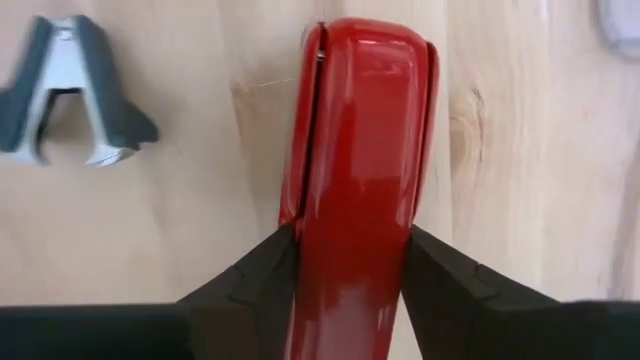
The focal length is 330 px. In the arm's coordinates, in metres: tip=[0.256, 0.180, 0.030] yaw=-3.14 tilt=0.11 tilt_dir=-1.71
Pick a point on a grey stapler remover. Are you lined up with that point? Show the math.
Grey stapler remover: at (66, 68)
Spot straight below the gripper: (349, 237)
Offset right in the image: about -0.103 m
Offset up in the image: about 0.056 m
Image right, in the arm's axes = (cos(yaw), sin(yaw)) = (cos(-3.14), sin(-3.14)) = (-1.000, -0.002)
Image up, in the arm's axes = (-sin(yaw), cos(yaw)) = (0.002, -1.000)
Move = offset right * image right + offset up * image up = -0.103 * (-1.000, -0.002) + 0.056 * (0.002, -1.000) = (0.103, -0.056) m
Goal = tip + move = (0.256, 0.180) + (0.103, -0.056) = (0.359, 0.124) m
Length of the move = sqrt(0.103^2 + (-0.056)^2) = 0.117 m
Lined up (within 0.02 m)? 0.117 >= 0.02, so no
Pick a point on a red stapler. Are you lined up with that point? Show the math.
Red stapler: at (360, 150)
Spot straight below the gripper: (349, 237)
Offset right in the image: about 0.000 m
Offset up in the image: about 0.032 m
Image right, in the arm's axes = (cos(yaw), sin(yaw)) = (cos(-3.14), sin(-3.14)) = (-1.000, -0.002)
Image up, in the arm's axes = (-sin(yaw), cos(yaw)) = (0.002, -1.000)
Move = offset right * image right + offset up * image up = 0.000 * (-1.000, -0.002) + 0.032 * (0.002, -1.000) = (0.000, -0.032) m
Goal = tip + move = (0.256, 0.180) + (0.000, -0.032) = (0.256, 0.148) m
Length of the move = sqrt(0.000^2 + (-0.032)^2) = 0.032 m
Lined up (within 0.02 m)? 0.032 >= 0.02, so no
